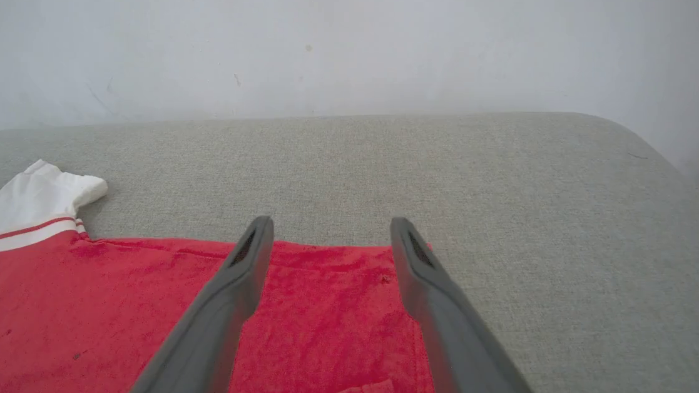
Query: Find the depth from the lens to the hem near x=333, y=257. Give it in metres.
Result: About 0.236 m
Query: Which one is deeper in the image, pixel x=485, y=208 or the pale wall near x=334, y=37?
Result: The pale wall near x=334, y=37
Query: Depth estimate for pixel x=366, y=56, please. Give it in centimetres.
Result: About 48.3 cm
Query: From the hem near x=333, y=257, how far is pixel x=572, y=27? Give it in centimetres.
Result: About 50.3 cm
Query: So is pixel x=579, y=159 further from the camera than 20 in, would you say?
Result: Nope
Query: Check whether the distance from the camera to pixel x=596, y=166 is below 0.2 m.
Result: Nope
